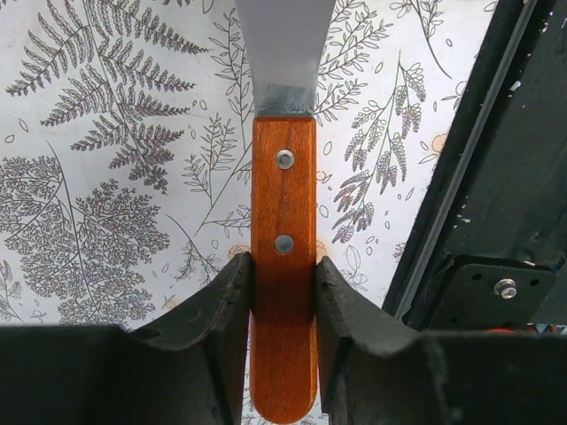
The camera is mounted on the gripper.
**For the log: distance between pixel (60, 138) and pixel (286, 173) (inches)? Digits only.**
5.6

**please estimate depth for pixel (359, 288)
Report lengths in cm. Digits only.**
25.9

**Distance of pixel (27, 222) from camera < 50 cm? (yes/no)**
yes

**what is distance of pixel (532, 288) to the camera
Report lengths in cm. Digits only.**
25.3

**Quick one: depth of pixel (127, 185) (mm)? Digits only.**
217

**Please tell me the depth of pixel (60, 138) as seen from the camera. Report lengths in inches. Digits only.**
8.0

